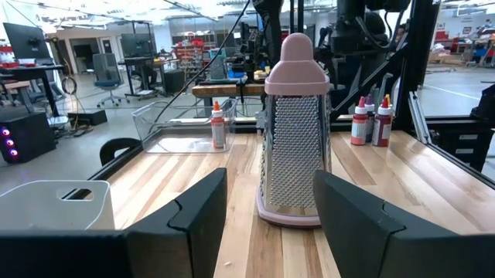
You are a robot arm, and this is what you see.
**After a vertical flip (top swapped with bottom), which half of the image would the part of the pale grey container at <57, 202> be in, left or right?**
left

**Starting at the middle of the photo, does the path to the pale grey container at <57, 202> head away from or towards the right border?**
away from

